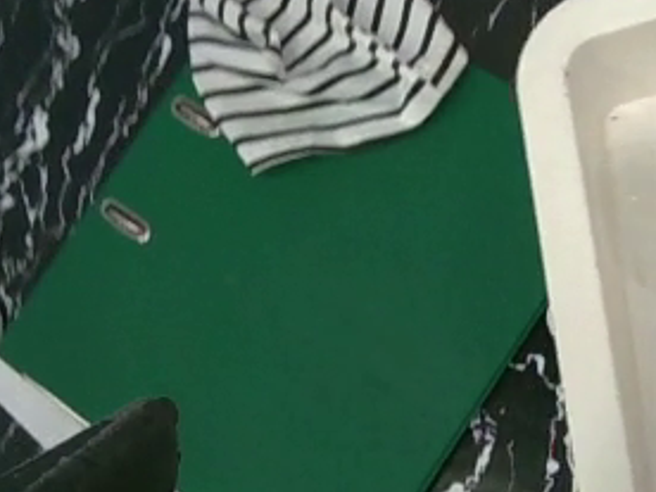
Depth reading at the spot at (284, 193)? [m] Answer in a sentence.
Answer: The picture puts the spot at (284, 193) at a depth of 0.581 metres.
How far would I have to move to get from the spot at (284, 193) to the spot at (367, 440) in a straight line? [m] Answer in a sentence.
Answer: The segment joining the spot at (284, 193) and the spot at (367, 440) has a length of 0.159 metres.
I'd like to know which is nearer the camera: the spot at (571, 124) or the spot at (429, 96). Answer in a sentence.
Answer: Between the spot at (429, 96) and the spot at (571, 124), the nearer to the camera turns out to be the spot at (571, 124).
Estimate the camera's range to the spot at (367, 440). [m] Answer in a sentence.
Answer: The spot at (367, 440) sits 0.532 metres from the camera.
